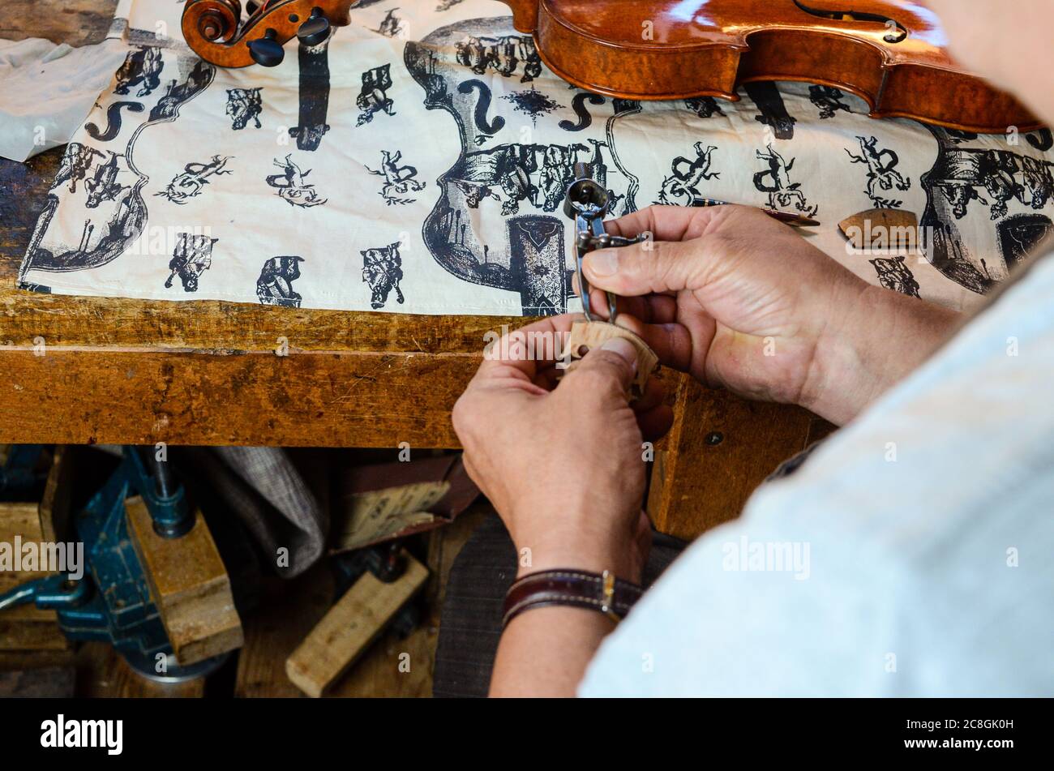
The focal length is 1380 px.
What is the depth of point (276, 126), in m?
0.95
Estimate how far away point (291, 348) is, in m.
0.86
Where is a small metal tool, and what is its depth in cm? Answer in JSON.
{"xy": [591, 229], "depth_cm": 83.1}
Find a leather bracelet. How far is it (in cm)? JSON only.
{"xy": [571, 593], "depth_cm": 64.6}
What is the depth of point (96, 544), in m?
1.12
